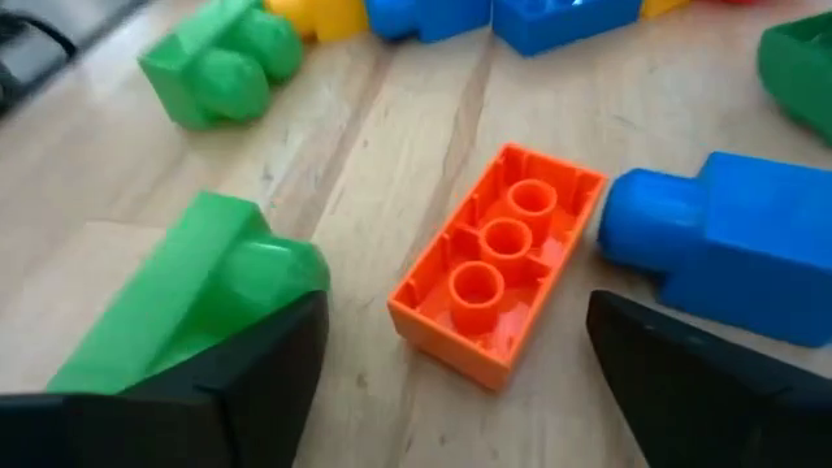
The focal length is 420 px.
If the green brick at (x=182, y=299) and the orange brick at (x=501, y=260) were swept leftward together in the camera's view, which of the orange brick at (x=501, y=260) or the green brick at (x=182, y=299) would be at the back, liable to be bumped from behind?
The orange brick.

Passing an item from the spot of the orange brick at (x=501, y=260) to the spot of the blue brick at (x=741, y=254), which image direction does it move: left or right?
Right.

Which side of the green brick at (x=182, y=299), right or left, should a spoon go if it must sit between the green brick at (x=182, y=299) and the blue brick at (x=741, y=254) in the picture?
Right.

